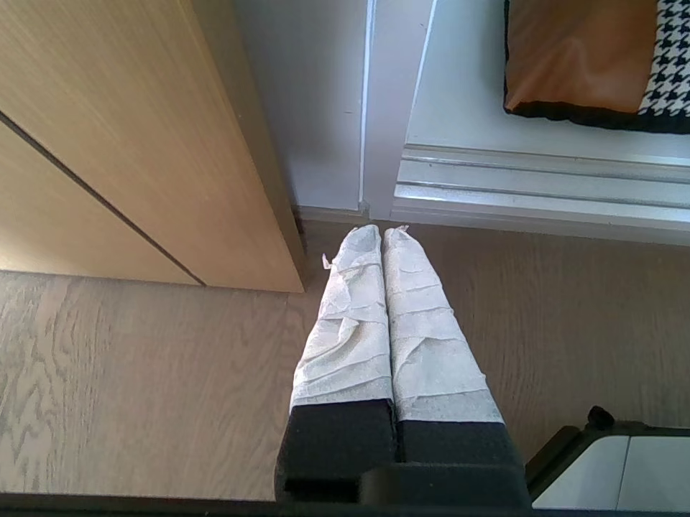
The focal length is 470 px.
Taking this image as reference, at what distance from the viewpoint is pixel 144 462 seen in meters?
0.63

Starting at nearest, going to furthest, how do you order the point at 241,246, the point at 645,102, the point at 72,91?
the point at 72,91 < the point at 241,246 < the point at 645,102

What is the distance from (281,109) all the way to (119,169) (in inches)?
6.87

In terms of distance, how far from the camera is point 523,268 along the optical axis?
0.73 m

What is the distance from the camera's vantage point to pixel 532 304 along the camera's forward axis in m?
0.71

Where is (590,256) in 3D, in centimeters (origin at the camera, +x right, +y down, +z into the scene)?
(38.0, -0.3, 73.5)

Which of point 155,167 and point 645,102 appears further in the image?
point 645,102

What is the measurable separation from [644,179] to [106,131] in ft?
2.36

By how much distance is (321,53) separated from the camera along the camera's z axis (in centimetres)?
38.3

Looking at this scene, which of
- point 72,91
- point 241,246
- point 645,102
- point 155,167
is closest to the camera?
point 72,91

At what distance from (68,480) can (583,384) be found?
73.2cm

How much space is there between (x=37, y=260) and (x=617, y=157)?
0.84m

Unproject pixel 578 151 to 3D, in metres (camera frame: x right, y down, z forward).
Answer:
(0.351, -0.162, 0.713)

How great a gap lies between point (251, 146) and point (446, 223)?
48.2cm

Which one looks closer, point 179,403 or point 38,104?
point 38,104

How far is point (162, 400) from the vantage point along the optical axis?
65.7cm

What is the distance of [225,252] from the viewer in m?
0.53

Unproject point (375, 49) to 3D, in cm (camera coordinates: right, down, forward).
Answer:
(2.5, -17.3, 39.0)

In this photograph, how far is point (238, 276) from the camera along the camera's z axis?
62.1 cm

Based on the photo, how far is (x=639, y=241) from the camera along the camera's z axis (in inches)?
29.20

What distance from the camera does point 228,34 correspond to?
24.9cm

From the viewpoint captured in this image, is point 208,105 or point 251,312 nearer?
point 208,105

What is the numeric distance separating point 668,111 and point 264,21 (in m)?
0.56
